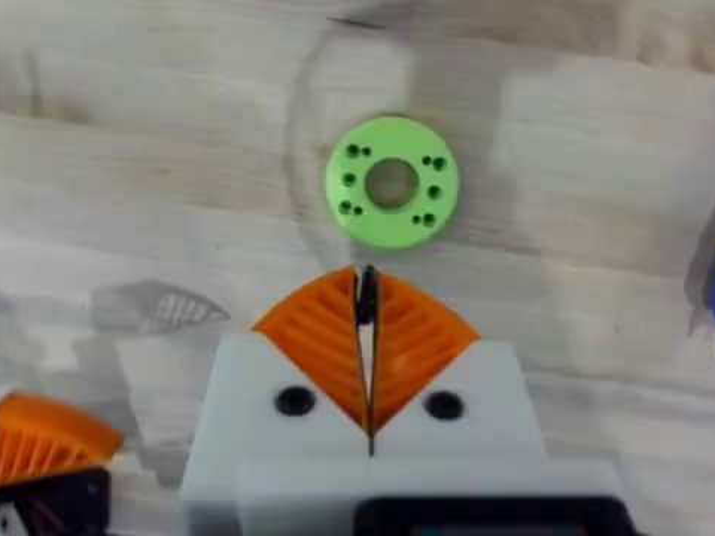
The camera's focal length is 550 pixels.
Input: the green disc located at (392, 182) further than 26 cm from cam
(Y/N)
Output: Y
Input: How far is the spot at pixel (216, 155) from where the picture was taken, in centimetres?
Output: Around 37.9 cm
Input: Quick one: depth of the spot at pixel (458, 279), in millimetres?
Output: Around 402 mm
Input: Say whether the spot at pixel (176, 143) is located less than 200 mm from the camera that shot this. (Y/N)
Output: N
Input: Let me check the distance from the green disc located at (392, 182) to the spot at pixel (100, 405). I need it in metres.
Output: Around 0.298 m
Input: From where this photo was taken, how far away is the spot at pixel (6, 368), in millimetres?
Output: Around 437 mm
